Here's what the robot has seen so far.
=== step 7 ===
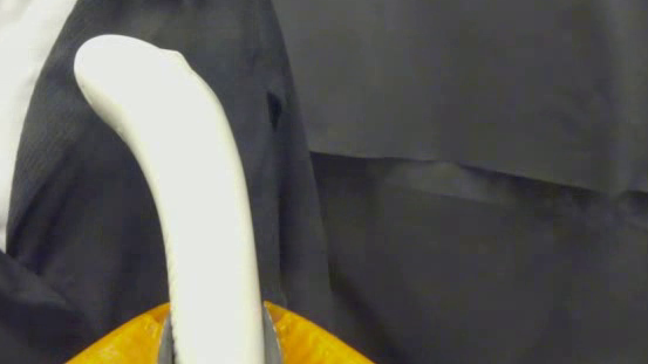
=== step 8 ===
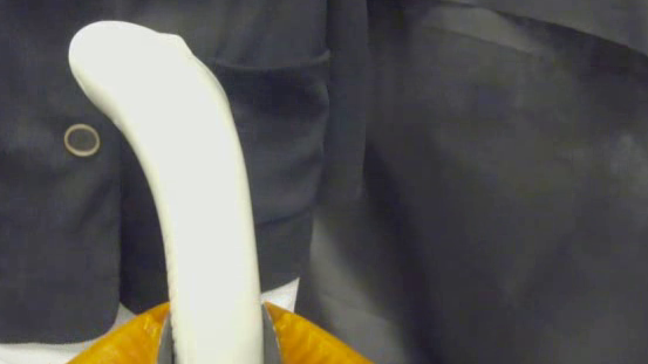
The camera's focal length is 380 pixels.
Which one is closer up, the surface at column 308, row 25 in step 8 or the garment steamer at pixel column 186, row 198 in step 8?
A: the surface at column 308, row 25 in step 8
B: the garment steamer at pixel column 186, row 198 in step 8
B
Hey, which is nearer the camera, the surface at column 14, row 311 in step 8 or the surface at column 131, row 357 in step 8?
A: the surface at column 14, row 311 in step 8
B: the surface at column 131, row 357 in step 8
B
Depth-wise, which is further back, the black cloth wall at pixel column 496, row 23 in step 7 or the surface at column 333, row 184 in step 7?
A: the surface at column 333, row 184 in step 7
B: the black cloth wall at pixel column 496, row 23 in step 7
A
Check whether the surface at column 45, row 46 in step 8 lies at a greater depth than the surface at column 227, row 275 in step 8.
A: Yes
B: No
A
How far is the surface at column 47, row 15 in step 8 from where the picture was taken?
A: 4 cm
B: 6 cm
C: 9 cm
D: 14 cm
D
